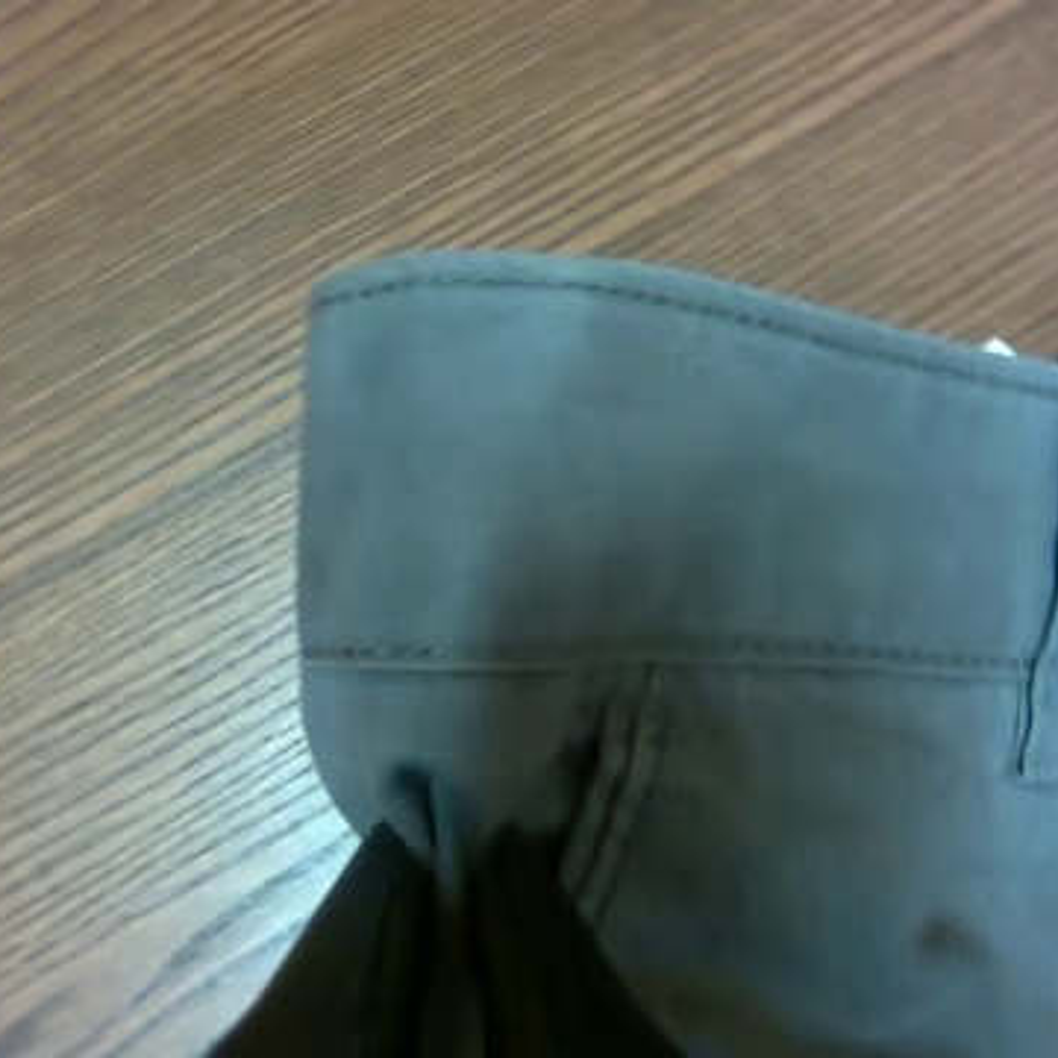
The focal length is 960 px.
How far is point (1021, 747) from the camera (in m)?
0.200
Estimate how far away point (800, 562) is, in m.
0.203
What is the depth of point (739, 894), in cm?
18.9
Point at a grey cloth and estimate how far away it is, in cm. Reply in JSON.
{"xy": [821, 606], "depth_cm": 20.1}
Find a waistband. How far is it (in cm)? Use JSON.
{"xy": [650, 465], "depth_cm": 21.1}
